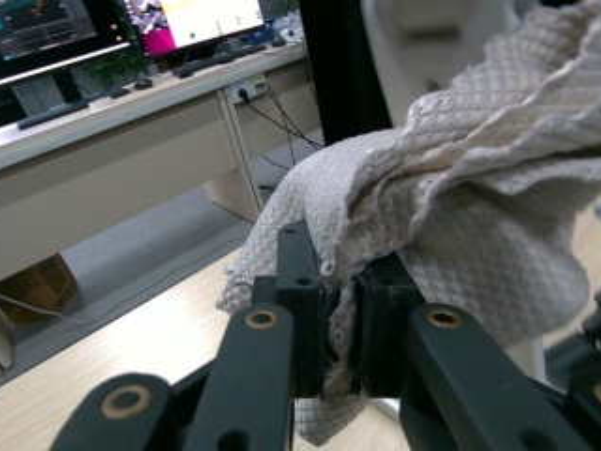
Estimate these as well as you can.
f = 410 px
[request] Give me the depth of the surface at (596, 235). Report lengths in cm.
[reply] 44.1 centimetres
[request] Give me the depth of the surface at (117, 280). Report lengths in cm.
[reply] 189.2 centimetres
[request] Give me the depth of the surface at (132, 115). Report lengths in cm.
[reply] 147.2 centimetres
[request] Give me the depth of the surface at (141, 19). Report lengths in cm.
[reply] 176.7 centimetres
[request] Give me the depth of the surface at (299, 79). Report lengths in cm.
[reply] 184.8 centimetres
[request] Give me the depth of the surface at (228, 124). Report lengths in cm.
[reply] 173.4 centimetres
